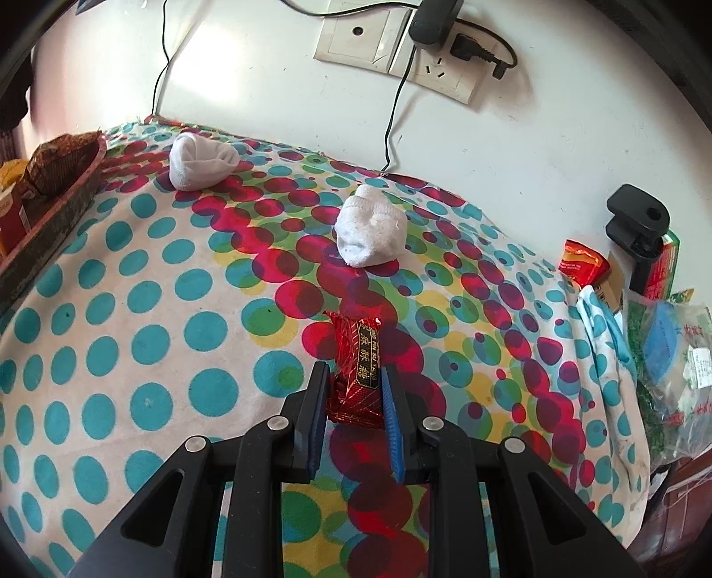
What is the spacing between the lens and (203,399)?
4.22 inches

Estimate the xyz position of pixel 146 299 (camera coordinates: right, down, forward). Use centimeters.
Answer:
(-12.4, -0.1, 12.7)

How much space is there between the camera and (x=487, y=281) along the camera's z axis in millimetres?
216

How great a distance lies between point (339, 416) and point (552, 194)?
314mm

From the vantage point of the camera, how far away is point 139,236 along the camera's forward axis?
6.03 inches

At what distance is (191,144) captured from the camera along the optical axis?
160 mm

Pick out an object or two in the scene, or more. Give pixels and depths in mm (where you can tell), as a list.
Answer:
- red packet (581, 262): 262 mm
- tray (68, 202)
- red snack bar (358, 369): 110 mm
- black clamp (636, 226)

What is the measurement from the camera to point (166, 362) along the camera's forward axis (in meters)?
0.11

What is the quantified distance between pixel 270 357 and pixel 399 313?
0.272 ft

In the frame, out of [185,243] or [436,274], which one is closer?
[185,243]

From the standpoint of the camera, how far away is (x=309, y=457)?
6.9 cm

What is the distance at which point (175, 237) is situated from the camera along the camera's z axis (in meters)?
0.16

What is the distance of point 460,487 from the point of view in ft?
0.17

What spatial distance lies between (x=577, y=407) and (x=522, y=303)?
0.348 ft

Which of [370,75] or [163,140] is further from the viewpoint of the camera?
[163,140]

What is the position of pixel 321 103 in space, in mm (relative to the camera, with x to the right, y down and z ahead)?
(-39, -223, 247)

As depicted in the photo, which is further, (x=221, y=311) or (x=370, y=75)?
(x=370, y=75)

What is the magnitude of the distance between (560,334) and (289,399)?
22.6cm
